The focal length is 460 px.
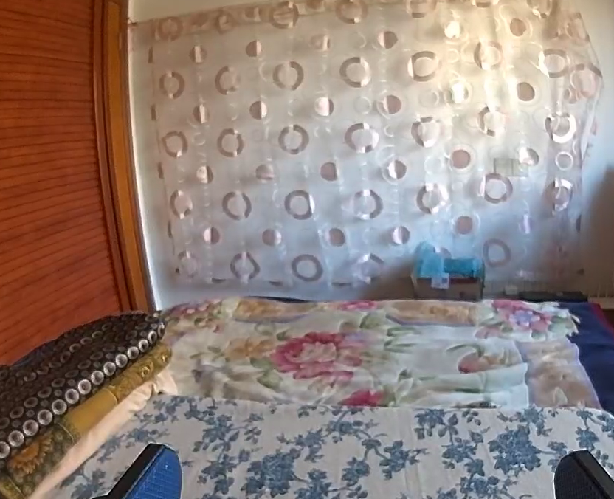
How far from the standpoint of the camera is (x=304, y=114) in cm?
210.8

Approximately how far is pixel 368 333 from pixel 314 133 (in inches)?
45.51

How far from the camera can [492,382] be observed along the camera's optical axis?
95.2 cm

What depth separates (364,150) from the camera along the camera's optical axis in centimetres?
208.5

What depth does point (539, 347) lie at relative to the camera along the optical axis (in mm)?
1075

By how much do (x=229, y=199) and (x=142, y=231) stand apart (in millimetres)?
560

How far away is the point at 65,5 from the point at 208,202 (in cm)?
136.4

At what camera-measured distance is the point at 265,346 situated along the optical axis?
51.08 inches

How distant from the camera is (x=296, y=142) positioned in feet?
7.042

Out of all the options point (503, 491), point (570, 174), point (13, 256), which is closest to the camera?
point (503, 491)

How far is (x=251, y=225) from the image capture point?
7.531ft

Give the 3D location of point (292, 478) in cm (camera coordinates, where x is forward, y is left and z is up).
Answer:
(36.4, 1.8, -20.1)

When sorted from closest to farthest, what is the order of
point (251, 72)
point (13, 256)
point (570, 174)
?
1. point (13, 256)
2. point (570, 174)
3. point (251, 72)

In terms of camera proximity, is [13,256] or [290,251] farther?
[290,251]

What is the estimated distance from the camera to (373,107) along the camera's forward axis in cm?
202.9

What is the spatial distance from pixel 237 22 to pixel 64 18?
3.735 ft

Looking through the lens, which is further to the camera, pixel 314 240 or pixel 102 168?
pixel 314 240

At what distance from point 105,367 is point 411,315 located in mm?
1079

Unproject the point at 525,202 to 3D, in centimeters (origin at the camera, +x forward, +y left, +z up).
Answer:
(193.4, -100.4, 24.4)

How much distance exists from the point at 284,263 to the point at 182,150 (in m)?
0.806

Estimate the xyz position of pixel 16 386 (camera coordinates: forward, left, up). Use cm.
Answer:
(41.8, 33.6, -13.7)

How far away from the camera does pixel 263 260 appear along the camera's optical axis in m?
2.320

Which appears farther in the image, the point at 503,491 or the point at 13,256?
the point at 13,256
